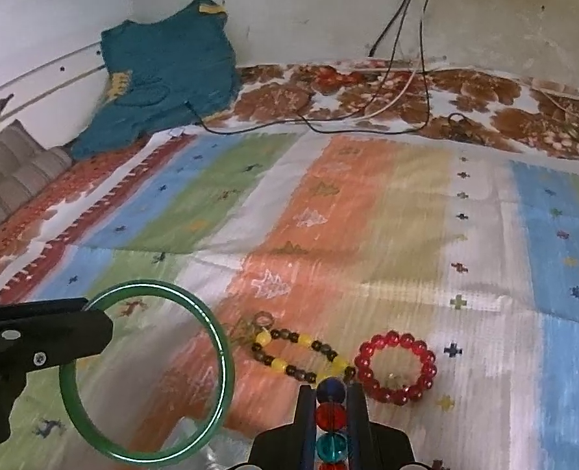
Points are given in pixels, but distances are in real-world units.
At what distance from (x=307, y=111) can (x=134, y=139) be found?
15.64 inches

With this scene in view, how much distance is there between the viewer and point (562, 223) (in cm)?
45.2

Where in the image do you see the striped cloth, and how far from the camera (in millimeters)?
(565, 282), 361 millimeters

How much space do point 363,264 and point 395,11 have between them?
792mm

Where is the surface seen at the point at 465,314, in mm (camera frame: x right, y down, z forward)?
(163, 71, 342)

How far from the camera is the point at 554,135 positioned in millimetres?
679

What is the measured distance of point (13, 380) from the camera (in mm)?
89

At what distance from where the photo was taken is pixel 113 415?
29.1 centimetres

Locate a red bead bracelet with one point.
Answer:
[396,367]

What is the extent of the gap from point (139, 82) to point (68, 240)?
1.872 feet

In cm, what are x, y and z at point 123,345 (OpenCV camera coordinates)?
(-16.6, 10.2, 36.0)

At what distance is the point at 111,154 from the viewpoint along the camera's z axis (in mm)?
823

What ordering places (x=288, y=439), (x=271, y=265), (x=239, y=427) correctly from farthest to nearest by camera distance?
(x=271, y=265), (x=239, y=427), (x=288, y=439)

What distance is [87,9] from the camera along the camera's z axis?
985 millimetres

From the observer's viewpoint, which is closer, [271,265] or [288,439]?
[288,439]

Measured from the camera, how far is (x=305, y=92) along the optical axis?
0.925 metres

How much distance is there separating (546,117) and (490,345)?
2.189 feet

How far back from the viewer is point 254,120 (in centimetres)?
85.7

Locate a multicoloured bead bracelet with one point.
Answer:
[332,445]

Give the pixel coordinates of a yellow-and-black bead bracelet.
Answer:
(302,354)

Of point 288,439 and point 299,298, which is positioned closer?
point 288,439
